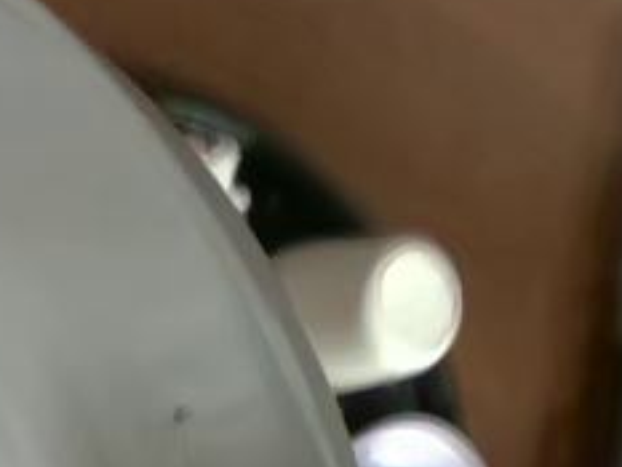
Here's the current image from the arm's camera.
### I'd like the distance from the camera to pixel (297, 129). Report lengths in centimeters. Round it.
46 cm

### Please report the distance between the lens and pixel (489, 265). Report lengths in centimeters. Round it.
53 cm

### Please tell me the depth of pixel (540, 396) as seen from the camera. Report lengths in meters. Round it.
0.54 m

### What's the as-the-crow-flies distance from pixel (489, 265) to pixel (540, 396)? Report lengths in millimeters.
91 mm

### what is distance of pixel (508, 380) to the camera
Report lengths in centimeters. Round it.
52 cm

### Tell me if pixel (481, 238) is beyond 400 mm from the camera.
yes

